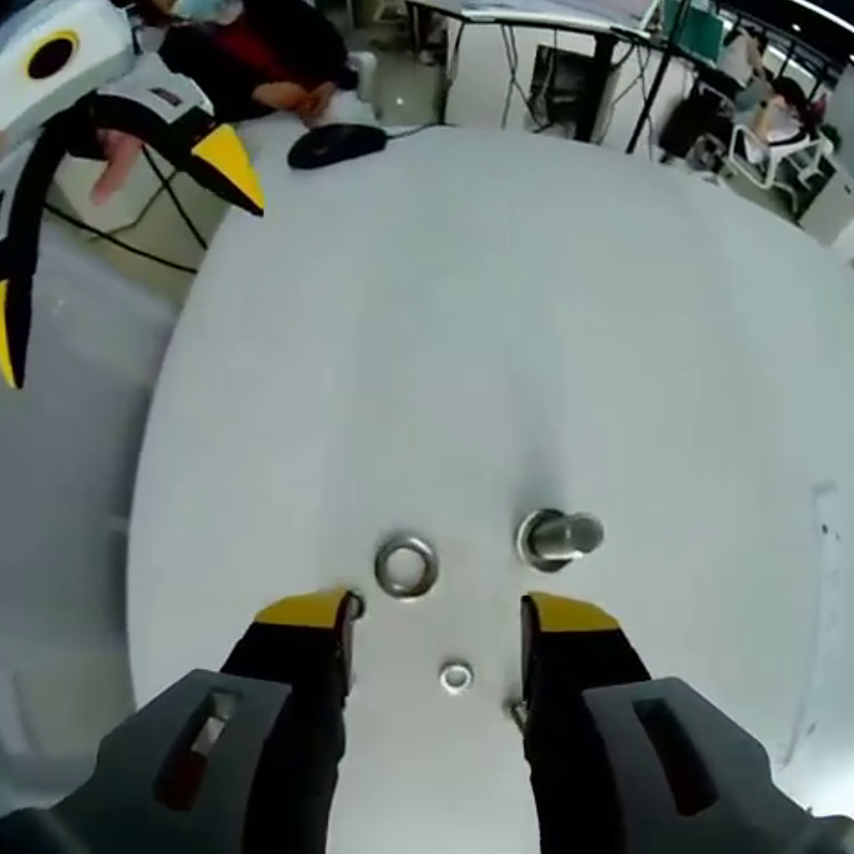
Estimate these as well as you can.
If this photo were mirrored by mistake, on which side of the large washer at pixel (404,564) would the large upright bolt at pixel (555,537) appear, right or left? Answer in JSON.

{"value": "left"}

With the camera turned upside down around its lens axis, which side of the large upright bolt at pixel (555,537) would the large washer at pixel (404,564) be on, right or left? Answer in JSON.

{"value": "right"}

